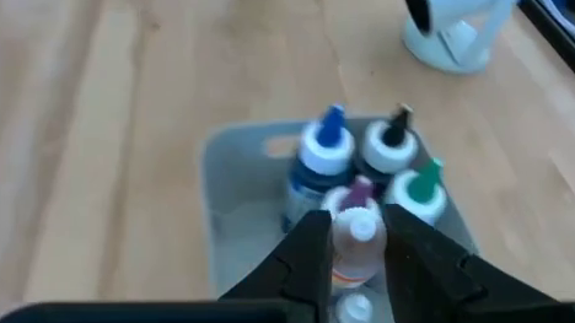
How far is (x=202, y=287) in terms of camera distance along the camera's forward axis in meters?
0.26

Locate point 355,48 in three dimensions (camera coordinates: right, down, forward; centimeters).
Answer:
(7.5, -12.5, 43.1)

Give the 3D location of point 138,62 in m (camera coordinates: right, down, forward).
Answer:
(-0.138, -0.093, 0.379)

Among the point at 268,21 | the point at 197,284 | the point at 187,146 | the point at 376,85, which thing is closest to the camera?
the point at 197,284

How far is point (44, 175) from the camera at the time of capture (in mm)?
298

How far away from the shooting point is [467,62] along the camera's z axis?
1.342 ft

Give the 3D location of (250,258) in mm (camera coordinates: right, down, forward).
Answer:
(-24, 65, 272)

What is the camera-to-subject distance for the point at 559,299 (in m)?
0.28

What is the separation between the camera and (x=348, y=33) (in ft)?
1.46

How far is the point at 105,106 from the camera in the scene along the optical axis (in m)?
0.34

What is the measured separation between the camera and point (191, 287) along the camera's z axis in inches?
10.23

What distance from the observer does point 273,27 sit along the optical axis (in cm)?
43.6

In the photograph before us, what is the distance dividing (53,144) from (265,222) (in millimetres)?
173

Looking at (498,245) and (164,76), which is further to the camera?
(164,76)

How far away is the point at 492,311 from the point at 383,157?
166 mm

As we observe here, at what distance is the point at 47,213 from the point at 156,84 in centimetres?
14.1

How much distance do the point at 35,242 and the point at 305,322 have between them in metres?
0.27

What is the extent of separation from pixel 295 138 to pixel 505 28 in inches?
15.61

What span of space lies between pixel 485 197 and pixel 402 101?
0.12m

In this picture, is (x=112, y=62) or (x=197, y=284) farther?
(x=112, y=62)

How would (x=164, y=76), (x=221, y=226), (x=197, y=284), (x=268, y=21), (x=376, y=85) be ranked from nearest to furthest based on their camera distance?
(x=197, y=284), (x=221, y=226), (x=164, y=76), (x=376, y=85), (x=268, y=21)

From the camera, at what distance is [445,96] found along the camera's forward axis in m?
0.40
